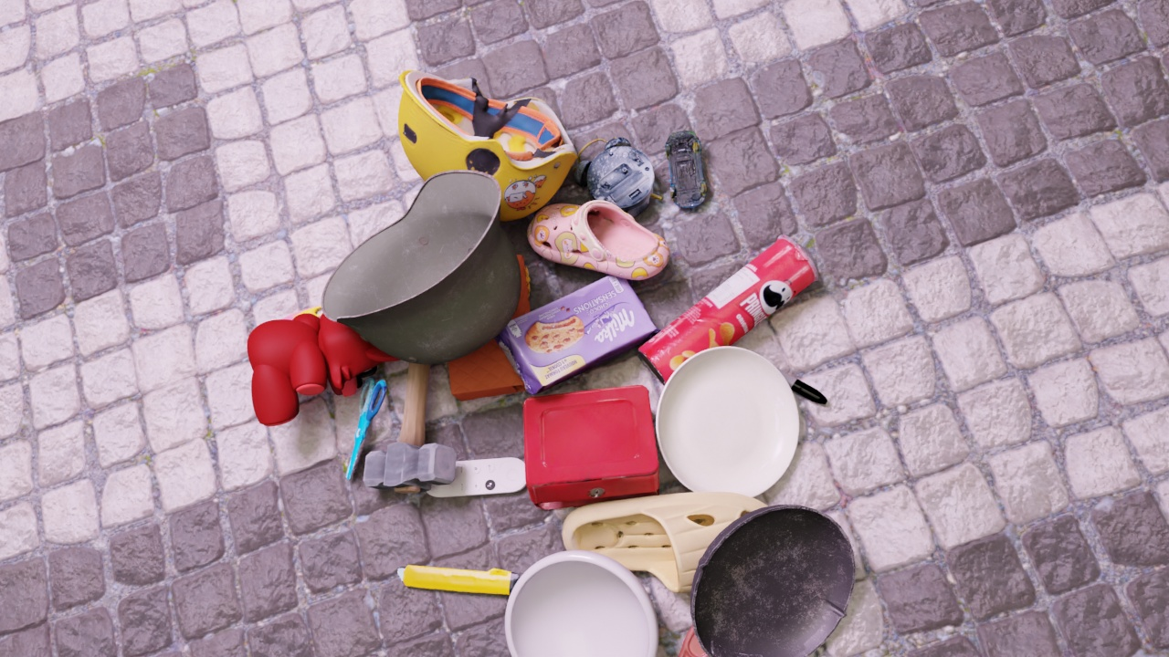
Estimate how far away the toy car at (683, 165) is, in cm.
110.9
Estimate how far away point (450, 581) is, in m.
1.014
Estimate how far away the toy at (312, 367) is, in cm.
106.2
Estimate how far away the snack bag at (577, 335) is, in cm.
103.2
